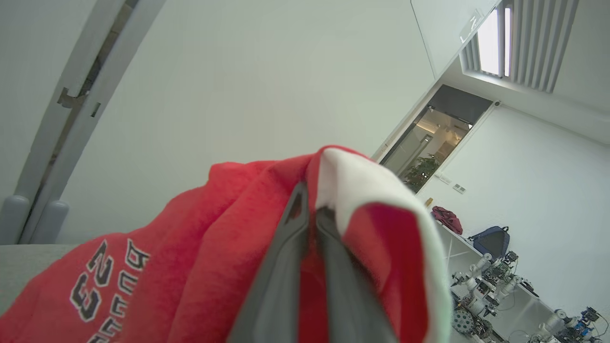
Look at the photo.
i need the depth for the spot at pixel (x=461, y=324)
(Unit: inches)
93.8
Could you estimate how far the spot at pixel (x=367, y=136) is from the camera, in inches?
40.9
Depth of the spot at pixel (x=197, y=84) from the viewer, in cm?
55.5
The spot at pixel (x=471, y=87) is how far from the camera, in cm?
366.5
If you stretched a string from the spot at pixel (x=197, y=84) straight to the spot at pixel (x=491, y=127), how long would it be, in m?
4.357
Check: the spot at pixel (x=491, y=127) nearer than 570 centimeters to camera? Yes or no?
yes
